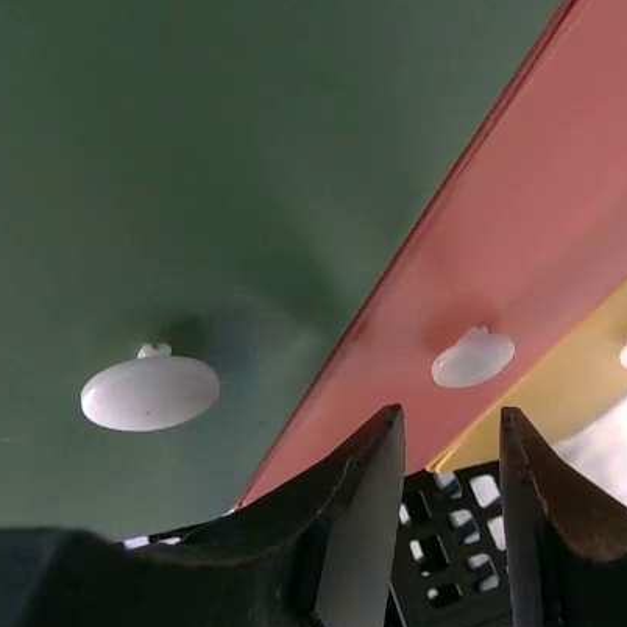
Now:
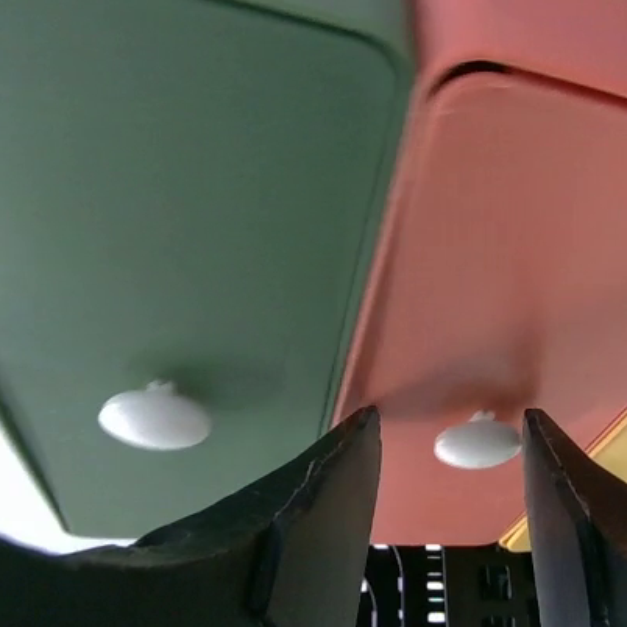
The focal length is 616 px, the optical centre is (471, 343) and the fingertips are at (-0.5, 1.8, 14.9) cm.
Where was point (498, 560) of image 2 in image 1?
[417, 484]
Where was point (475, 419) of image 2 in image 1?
[470, 335]
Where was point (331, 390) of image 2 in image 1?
[331, 330]
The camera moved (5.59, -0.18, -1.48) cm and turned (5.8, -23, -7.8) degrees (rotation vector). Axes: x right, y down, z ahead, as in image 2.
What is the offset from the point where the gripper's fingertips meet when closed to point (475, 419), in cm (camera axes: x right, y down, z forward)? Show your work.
Same point in image 1: (470, 335)
Lens distortion: small
Without the rotation = (470, 335) rotated by (-5.8, 23, 7.8) degrees = (728, 418)
Parallax in x = 728 - 475 = 253 px
Pixels from centre = 728 - 471 = 257 px
Depth = (focal length * move right - pixels from centre * move ahead) / parallax = (616 * 5.59 - 257 * (-1.48)) / 253 = (3443.44 - (-380.36)) / 253 = 3823.8 / 253 = 15.1 cm
Right of the camera = (x - centre x) * depth / focal length = (475 - 471) * 15.1 / 616 = 0.1 cm
Down from the camera = (y - centre y) * depth / focal length = (419 - 343) * 15.1 / 616 = 1.9 cm
From the fingertips = (right, down, depth) - fingertips = (0.1, 1.9, 15.1) - (-0.5, 1.8, 14.9) = (0.6, 0.1, 0.2) cm
Between the fingers? yes
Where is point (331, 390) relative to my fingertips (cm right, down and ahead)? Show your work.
Same point in image 1: (331, 330)
Lens distortion: small
Without the rotation = (331, 330) rotated by (-5.8, 23, 7.8) degrees = (580, 391)
Parallax in x = 580 - 331 = 249 px
Pixels from centre = 580 - 471 = 109 px
Depth = (focal length * move right - pixels from centre * move ahead) / parallax = (616 * 5.59 - 109 * (-1.48)) / 249 = (3443.44 - (-161.32)) / 249 = 3604.76 / 249 = 14.5 cm
Right of the camera = (x - centre x) * depth / focal length = (331 - 471) * 14.5 / 616 = -3.3 cm
Down from the camera = (y - centre y) * depth / focal length = (390 - 343) * 14.5 / 616 = 1.1 cm
From the fingertips = (right, down, depth) - fingertips = (-3.3, 1.1, 14.5) - (-0.5, 1.8, 14.9) = (-2.8, -0.7, -0.4) cm
Between the fingers? maybe
